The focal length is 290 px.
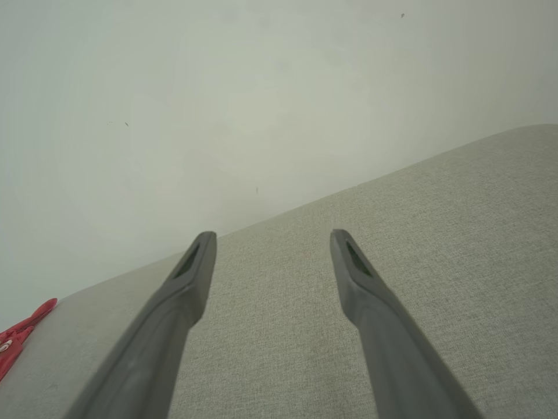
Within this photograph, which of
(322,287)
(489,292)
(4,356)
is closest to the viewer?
(489,292)

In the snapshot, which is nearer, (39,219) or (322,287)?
(322,287)

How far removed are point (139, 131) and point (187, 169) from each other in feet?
0.409

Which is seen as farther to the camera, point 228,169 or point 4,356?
point 228,169

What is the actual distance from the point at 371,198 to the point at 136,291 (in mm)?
393

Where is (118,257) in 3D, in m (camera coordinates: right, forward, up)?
(-0.433, 0.762, -0.130)

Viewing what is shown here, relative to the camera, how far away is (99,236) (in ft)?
2.426

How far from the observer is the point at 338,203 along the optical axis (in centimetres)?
42.8

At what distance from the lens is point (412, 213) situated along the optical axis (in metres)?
0.325

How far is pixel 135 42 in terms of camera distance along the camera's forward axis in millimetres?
560

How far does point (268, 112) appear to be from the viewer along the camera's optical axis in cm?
59.7

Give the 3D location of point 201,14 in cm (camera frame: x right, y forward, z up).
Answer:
(-13.9, 53.6, 35.2)

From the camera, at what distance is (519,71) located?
0.539 meters

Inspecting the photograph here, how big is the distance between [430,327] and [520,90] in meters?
0.598

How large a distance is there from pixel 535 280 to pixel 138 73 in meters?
0.685

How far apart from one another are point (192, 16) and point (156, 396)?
0.633 m

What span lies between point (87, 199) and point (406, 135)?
2.469ft

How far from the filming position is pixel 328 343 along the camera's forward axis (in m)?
0.224

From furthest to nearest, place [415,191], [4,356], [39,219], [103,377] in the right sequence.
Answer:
[39,219] > [4,356] > [415,191] > [103,377]

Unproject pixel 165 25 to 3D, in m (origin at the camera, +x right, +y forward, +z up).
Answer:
(-0.210, 0.546, 0.339)

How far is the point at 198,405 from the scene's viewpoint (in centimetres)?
22.5

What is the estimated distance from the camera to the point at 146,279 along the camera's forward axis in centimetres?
47.0

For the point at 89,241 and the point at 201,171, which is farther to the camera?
the point at 89,241
